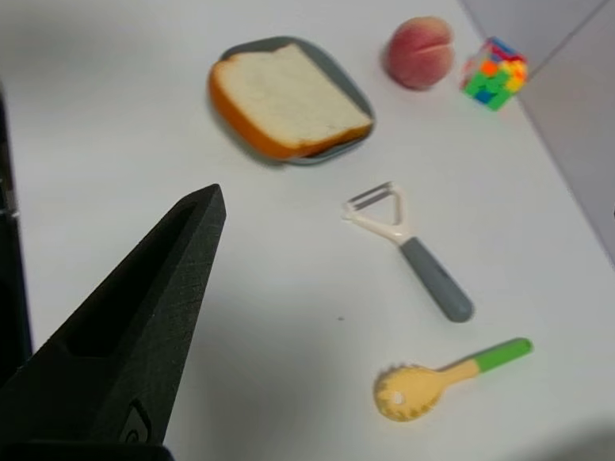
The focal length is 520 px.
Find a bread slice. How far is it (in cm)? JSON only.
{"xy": [280, 101], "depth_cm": 43.9}
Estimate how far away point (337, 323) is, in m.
0.414
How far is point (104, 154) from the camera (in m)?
0.380
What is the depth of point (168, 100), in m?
0.434
